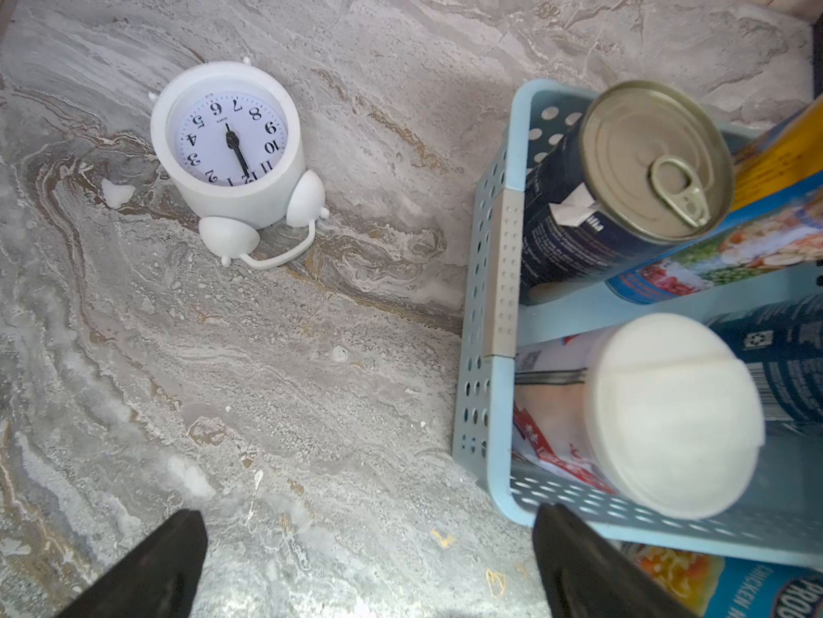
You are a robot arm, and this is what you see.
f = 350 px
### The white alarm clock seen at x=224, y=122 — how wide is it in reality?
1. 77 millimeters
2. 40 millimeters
1.

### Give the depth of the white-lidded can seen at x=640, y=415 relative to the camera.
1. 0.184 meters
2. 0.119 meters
2.

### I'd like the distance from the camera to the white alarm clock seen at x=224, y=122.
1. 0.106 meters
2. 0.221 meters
2.

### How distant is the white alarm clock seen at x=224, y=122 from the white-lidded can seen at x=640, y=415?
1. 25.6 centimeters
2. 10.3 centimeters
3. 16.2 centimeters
1.

